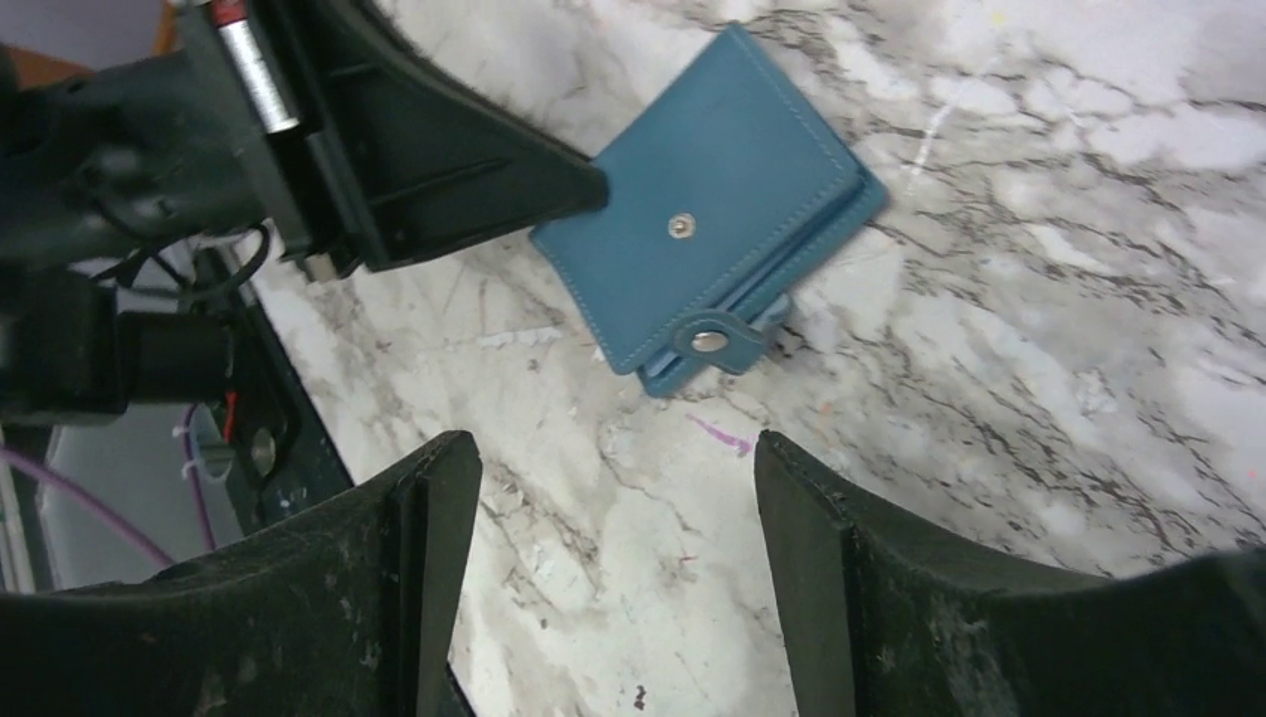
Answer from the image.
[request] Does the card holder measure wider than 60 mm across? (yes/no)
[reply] yes
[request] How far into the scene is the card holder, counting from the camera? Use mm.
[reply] It's 200 mm away.
